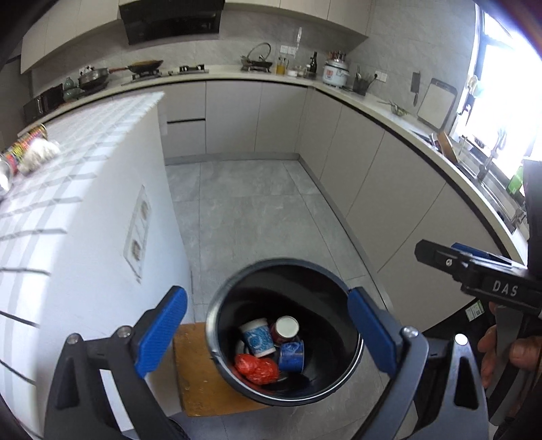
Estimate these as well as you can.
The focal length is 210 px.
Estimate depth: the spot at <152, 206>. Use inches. 18.2in.
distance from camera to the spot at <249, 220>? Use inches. 53.3in.
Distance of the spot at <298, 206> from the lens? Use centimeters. 151.3cm.
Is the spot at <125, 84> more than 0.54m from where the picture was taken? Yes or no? Yes.
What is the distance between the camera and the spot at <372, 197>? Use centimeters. 106.3cm.
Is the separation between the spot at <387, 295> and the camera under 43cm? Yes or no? No.
